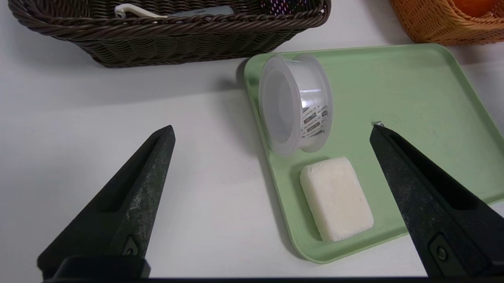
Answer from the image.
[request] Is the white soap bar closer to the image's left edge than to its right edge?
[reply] No.
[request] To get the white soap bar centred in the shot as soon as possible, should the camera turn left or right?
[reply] Right.
